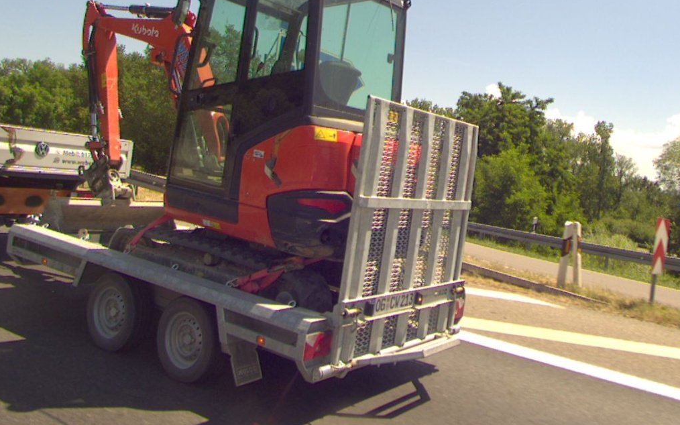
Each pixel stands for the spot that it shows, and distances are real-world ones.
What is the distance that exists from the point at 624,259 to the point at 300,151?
16.2 metres

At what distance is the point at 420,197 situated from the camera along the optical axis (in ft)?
11.7

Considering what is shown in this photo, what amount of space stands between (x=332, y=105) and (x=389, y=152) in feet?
1.71

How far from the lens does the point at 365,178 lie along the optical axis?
151 inches

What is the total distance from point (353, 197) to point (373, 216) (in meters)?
0.18

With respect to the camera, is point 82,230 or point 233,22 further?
point 82,230

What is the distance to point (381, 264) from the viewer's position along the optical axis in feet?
12.3

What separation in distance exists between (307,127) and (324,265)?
88cm

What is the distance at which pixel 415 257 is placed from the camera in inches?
139

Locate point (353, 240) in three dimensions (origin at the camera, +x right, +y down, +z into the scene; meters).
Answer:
(0.09, 0.15, 3.85)

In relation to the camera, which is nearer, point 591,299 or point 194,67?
point 194,67

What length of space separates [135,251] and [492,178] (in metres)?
2.76

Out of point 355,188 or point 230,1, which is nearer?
point 355,188

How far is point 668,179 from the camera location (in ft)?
109

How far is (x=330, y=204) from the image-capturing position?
13.2ft

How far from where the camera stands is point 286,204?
4.32m

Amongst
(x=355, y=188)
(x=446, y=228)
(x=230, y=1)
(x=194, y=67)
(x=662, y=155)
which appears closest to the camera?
(x=446, y=228)

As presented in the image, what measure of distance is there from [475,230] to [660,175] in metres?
34.8

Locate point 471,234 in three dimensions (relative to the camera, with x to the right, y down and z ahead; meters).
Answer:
(0.70, 0.11, 3.47)

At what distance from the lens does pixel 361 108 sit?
392 centimetres

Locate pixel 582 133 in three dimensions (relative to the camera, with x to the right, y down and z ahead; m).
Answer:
(1.57, -0.49, 4.13)

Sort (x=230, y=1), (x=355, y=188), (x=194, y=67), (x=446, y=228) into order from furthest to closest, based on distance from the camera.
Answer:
(x=194, y=67), (x=230, y=1), (x=355, y=188), (x=446, y=228)

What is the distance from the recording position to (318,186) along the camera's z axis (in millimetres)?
4215
